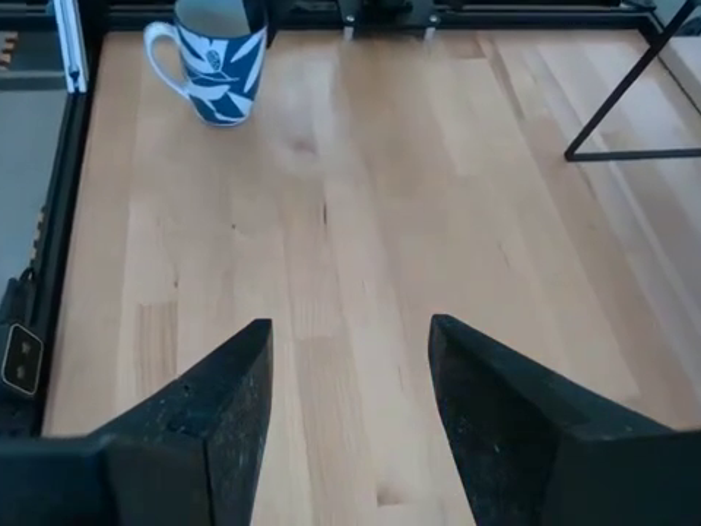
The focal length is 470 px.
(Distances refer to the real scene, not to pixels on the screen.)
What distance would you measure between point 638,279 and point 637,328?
0.05m

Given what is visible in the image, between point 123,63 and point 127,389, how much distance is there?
0.39 meters

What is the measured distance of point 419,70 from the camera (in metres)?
0.59

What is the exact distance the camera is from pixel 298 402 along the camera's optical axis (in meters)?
0.36

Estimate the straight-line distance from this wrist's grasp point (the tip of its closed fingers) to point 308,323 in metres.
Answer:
0.29

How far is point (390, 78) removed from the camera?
57.2 centimetres

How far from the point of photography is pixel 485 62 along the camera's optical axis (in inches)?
24.08

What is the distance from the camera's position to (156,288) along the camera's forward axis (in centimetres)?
39.2

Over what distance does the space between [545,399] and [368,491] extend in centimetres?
30.4

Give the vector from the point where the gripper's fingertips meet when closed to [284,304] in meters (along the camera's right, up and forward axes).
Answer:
(-0.058, -0.018, 0.292)

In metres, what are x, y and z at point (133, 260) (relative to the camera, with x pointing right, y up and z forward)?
(-0.193, 0.002, 0.403)

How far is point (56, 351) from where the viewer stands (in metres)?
0.35

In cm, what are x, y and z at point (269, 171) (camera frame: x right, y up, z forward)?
(-8.3, 9.2, 47.3)

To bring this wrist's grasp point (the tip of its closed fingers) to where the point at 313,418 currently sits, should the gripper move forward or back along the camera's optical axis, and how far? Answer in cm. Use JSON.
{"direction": "forward", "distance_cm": 24.8}

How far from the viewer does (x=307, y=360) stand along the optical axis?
38.0 centimetres

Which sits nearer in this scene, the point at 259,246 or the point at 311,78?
the point at 259,246

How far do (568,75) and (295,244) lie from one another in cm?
43.4

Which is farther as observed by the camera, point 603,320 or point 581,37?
point 581,37

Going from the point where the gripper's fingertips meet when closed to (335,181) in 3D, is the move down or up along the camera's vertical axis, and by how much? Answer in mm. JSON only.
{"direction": "up", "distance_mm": 100}

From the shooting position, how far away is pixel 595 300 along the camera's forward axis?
451 millimetres

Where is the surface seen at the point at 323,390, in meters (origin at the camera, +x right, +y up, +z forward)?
(-0.022, -0.100, 0.369)

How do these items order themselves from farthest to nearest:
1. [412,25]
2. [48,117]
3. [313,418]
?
[412,25] → [48,117] → [313,418]

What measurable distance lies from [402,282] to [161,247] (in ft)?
0.72

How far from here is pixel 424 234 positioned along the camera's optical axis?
0.46m

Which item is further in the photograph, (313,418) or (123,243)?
(123,243)

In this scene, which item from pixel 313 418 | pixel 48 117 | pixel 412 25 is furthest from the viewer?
pixel 412 25

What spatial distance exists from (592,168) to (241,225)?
15.14 inches
